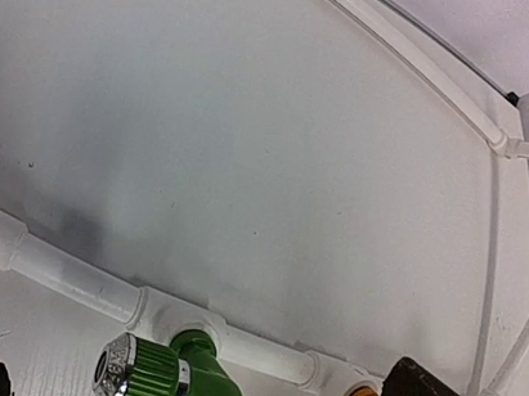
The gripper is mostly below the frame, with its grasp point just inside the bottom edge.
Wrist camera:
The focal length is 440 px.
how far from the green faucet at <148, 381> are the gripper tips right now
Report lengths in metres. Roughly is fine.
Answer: approx 0.08 m
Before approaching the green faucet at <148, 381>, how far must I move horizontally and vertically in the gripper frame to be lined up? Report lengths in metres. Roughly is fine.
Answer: left by 0.02 m, down by 0.06 m
